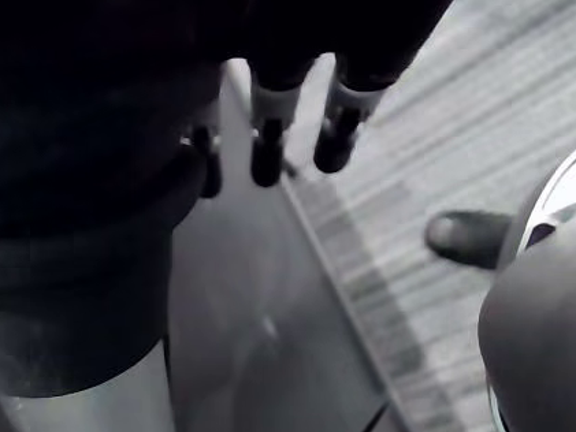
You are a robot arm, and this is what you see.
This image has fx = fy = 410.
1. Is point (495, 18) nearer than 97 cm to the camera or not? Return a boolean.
true
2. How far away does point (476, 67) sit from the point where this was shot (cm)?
57 cm
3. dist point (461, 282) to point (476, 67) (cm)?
28 cm
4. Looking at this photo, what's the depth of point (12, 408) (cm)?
7 cm
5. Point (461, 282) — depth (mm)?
557 mm
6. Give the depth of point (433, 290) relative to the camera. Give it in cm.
57 cm
